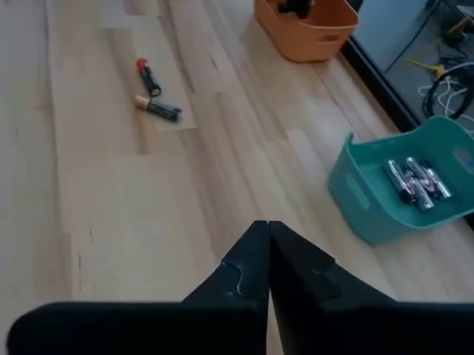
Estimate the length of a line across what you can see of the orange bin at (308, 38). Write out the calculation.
Physical size: about 11.4 cm
Edge pixels: (266, 31), (353, 31)
Size in pixels = 353 - 266 = 87 px
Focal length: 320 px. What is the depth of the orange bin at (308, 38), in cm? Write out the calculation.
Depth = focal length * physical size / size in pixels = 320 * 11.4 / 87 = 41.9 cm
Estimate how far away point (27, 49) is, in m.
0.348
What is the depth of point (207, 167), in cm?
31.0
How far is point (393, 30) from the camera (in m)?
2.344
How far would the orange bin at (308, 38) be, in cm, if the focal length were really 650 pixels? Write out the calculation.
Depth = focal length * physical size / size in pixels = 650 * 11.4 / 87 = 85.2 cm
